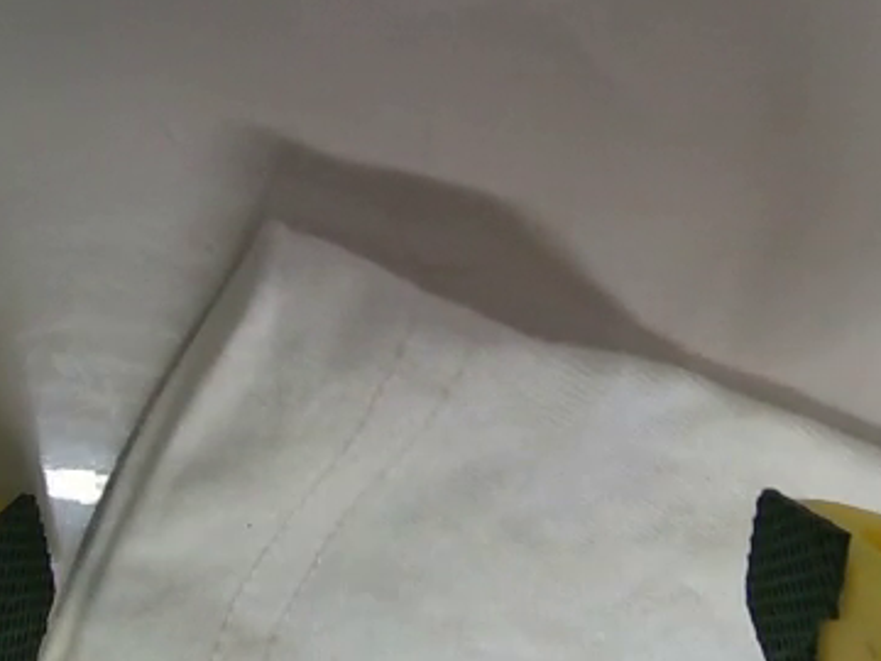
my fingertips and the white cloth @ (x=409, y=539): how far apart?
approx. 1.4 cm

